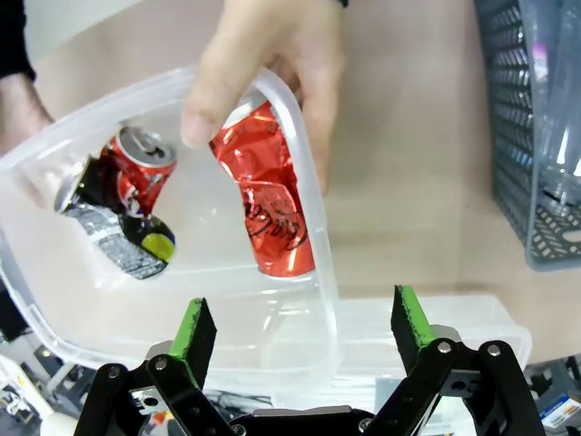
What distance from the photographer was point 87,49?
36.5 cm

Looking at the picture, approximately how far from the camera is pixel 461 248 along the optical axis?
14.35 inches

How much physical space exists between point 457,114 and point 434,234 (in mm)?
141

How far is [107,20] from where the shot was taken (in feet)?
1.128

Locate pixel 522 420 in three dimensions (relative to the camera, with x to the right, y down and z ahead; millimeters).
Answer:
(58, 50, 59)

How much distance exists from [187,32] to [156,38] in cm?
4.6

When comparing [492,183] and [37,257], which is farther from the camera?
[492,183]

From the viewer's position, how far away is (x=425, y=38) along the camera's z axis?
28.7 centimetres

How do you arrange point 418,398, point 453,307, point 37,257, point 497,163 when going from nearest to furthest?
point 418,398, point 37,257, point 497,163, point 453,307

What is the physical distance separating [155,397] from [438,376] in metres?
0.085

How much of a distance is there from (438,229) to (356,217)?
0.100 meters

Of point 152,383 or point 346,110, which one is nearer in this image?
point 152,383

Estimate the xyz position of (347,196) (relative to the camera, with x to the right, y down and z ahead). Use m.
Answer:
(0.060, -0.032, 0.374)

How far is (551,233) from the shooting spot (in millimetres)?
284

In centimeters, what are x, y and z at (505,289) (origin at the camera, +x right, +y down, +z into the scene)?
(28.0, 8.7, 37.1)

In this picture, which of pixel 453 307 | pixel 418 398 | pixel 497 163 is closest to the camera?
pixel 418 398

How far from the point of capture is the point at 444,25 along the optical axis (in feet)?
0.907

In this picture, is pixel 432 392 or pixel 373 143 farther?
pixel 373 143

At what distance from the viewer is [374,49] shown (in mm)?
305

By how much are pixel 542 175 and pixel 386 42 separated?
23.4 cm

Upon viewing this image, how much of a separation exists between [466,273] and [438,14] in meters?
0.307

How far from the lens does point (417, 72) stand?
30.4 cm

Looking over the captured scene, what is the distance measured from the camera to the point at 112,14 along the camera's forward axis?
1.116 ft
